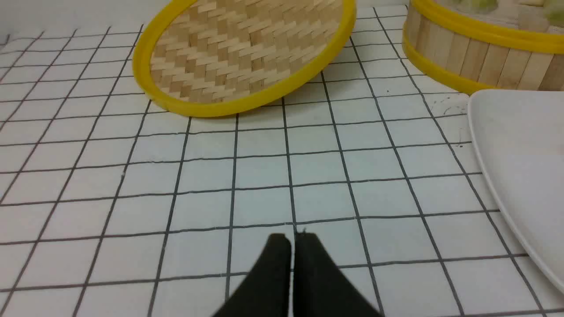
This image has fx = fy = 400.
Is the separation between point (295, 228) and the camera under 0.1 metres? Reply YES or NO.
NO

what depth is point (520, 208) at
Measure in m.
0.291 metres

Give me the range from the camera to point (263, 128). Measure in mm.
383 millimetres

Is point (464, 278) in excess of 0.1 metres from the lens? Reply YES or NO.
YES

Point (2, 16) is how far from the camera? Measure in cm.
57.1 centimetres

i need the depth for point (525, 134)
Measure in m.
0.349 metres

